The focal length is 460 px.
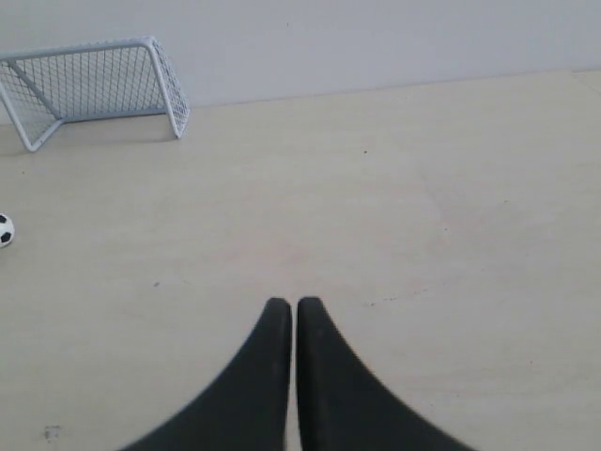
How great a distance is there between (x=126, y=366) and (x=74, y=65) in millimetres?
445

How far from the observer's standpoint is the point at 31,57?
536mm

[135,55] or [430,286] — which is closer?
[430,286]

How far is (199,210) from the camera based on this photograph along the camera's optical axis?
472 mm

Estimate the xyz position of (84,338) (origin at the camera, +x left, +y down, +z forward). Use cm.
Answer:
(16.3, 10.1, 35.5)

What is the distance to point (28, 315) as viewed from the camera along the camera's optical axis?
1.251 feet

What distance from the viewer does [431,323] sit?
0.333 metres

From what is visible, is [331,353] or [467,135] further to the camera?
[467,135]

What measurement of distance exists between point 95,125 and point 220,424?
2.221 feet

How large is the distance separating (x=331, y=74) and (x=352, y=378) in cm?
60.8

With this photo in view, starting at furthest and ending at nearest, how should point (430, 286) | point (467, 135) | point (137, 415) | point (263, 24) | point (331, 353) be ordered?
point (263, 24) → point (467, 135) → point (430, 286) → point (137, 415) → point (331, 353)

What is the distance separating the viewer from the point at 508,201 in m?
0.434

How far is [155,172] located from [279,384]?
0.498 metres

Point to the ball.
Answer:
(5, 230)

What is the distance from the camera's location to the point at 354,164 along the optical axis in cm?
51.1

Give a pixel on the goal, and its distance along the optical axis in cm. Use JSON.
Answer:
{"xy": [94, 85], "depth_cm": 64.0}

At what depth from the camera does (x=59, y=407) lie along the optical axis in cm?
31.2

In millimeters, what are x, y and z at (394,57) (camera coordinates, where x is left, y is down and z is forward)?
(-131, -202, 634)

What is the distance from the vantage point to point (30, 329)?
0.369m
